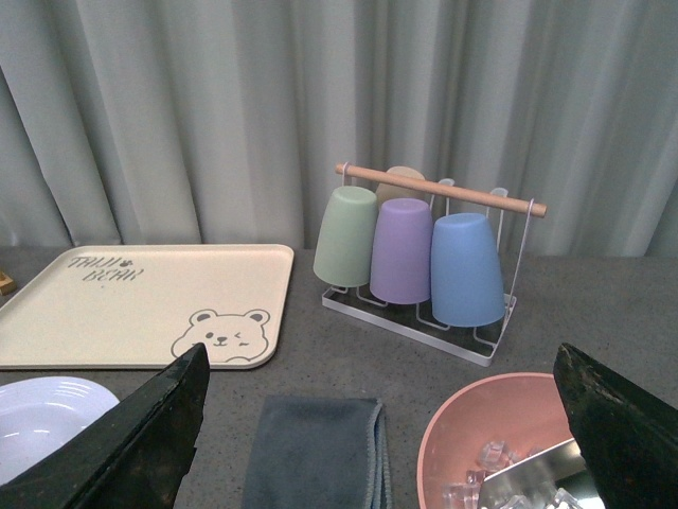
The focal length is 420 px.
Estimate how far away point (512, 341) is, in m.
0.511
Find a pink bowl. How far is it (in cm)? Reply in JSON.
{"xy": [498, 434], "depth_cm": 33.8}
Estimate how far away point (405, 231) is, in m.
0.455
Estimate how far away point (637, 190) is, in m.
0.644
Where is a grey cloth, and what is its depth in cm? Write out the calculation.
Position in the image: (313, 451)
Edge pixels: (250, 452), (387, 452)
Size in the image = 387 - 250 = 137 px
Actual size ~ 12.2 cm
Distance = focal length * actual size / size in the image = 420 * 12.2 / 137 = 37.4 cm
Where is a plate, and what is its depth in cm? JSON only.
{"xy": [42, 407], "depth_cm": 41.8}
